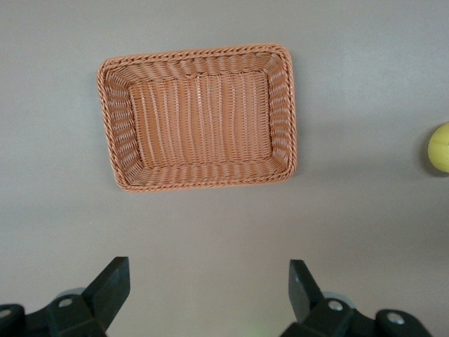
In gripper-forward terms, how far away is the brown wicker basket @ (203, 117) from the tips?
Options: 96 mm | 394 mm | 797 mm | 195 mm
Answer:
394 mm
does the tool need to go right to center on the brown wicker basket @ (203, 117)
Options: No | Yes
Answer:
No
